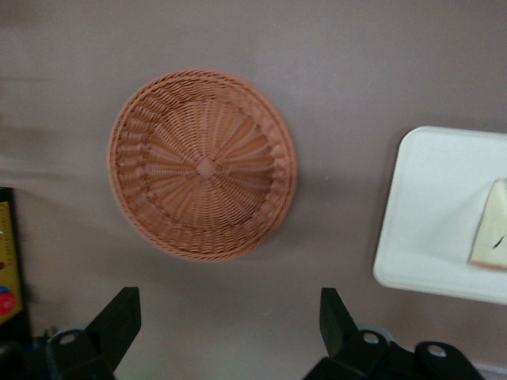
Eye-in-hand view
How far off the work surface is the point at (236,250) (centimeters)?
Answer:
6.0 centimetres
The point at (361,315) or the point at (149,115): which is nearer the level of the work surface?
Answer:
the point at (361,315)
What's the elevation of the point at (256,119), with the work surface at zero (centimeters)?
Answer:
1.9 centimetres
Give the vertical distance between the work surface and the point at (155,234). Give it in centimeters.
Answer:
4.9 centimetres
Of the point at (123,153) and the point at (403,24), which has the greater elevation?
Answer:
the point at (123,153)
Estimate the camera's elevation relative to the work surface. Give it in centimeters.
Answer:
49.9 centimetres
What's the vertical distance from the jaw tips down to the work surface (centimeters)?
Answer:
35.5 centimetres
